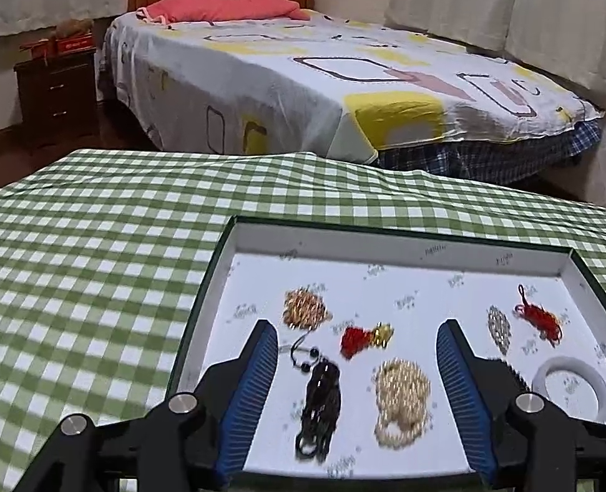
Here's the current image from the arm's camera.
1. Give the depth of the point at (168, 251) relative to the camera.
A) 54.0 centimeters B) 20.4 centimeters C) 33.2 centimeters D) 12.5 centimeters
C
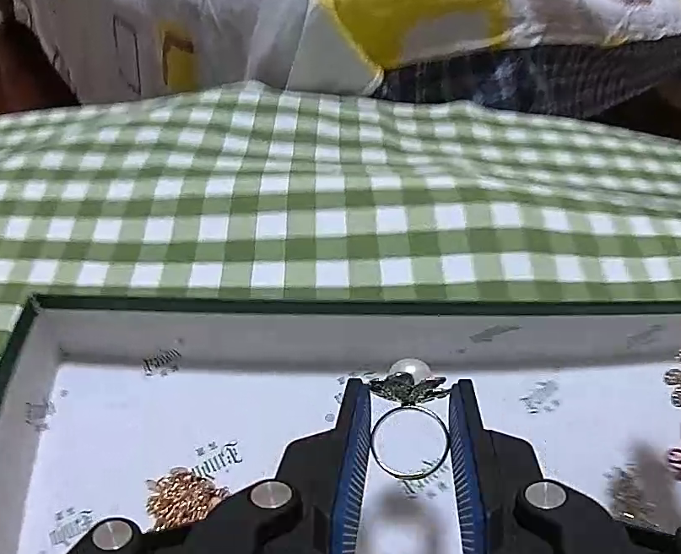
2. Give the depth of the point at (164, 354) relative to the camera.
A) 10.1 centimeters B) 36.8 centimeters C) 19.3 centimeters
C
